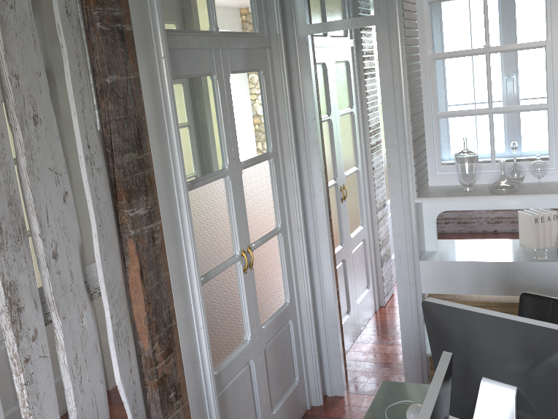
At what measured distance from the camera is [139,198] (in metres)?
2.28

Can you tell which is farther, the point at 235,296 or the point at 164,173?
the point at 235,296

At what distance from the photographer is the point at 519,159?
3555mm

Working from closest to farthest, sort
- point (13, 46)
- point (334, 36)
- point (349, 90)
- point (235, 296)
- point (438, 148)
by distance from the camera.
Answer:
point (13, 46)
point (235, 296)
point (438, 148)
point (334, 36)
point (349, 90)

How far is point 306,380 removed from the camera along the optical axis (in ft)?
12.4

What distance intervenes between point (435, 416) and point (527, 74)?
8.43 feet

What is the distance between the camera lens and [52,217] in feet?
6.40

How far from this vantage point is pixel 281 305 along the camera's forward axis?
3535mm

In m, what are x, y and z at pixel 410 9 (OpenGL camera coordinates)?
(0.70, 1.06, -3.42)

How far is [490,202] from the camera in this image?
138 inches

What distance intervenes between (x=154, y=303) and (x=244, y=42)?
4.68ft

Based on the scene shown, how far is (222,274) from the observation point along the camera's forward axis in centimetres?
294

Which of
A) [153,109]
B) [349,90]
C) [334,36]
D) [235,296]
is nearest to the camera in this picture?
[153,109]

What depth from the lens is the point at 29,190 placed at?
1874 millimetres

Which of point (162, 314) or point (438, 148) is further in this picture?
point (438, 148)

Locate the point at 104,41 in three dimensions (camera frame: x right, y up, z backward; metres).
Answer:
(-0.58, 0.55, -2.12)

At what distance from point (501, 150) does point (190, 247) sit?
6.40 feet

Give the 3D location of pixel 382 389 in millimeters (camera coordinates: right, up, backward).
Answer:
(390, -677, -2446)

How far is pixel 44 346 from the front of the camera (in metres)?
1.91

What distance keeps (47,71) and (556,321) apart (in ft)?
10.3

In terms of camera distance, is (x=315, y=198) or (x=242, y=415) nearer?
(x=242, y=415)

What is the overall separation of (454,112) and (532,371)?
2.13m

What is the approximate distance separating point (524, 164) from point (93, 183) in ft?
7.91
